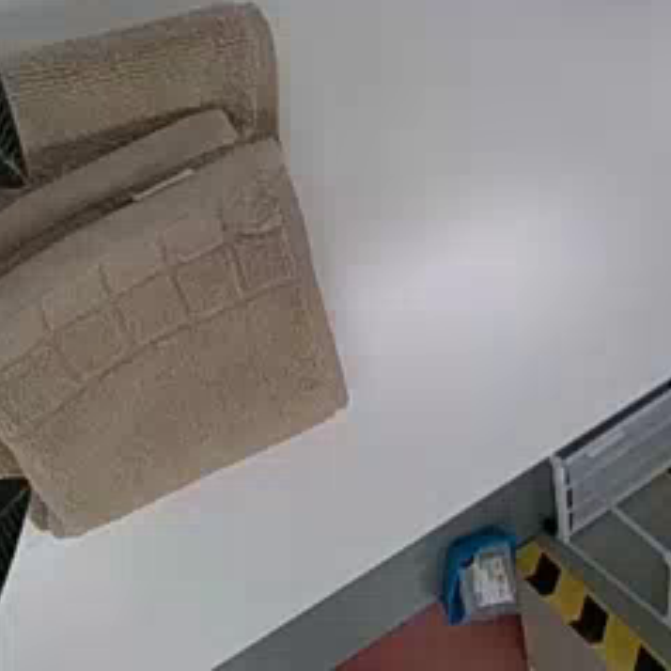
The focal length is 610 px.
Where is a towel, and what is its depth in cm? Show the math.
Pixel: (150, 319)
Edge pixels: (42, 45), (166, 491)
Span in pixels = sqrt((166 - 42)**2 + (491 - 45)**2) = 463 px
Real span ~ 21.3 cm
Distance from the camera = focal length * real span / span in pixels = 610 * 21.3 / 463 = 28.1 cm
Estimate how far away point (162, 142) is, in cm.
25.8
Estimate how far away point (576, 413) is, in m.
0.50
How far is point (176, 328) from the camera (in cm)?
28.8
